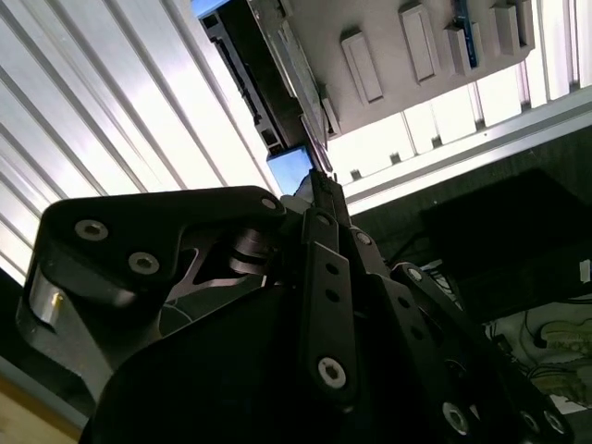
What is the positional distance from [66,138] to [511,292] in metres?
1.15

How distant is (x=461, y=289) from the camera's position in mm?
1056

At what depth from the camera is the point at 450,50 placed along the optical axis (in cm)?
28.3

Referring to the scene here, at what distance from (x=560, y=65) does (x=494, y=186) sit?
3.457 feet

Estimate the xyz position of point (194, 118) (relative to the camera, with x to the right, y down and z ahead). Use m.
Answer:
(-0.090, -0.090, 0.328)

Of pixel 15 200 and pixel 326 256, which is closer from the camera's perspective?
pixel 326 256

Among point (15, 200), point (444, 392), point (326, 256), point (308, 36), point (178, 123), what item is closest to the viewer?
point (444, 392)

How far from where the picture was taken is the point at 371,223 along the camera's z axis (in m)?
1.35

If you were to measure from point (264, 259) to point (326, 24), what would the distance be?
22.9 cm

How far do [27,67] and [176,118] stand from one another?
126mm

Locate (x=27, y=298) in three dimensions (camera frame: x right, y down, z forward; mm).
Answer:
(-61, 18, 82)

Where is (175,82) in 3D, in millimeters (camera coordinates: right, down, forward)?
(-102, -116, 311)

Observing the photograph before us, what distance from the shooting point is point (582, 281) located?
3.391 feet

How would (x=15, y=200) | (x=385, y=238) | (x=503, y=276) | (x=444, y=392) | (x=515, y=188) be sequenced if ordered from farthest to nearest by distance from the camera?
(x=385, y=238), (x=515, y=188), (x=503, y=276), (x=15, y=200), (x=444, y=392)

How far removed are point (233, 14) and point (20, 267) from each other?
424 millimetres

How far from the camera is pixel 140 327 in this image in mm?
76

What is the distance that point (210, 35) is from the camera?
153 millimetres

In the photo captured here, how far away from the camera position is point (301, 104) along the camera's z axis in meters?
0.17

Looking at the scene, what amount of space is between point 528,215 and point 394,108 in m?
1.00

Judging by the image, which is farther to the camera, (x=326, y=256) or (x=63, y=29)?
(x=63, y=29)

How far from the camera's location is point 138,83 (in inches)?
12.24

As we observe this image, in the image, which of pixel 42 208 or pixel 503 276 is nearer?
pixel 42 208

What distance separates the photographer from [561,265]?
39.22 inches
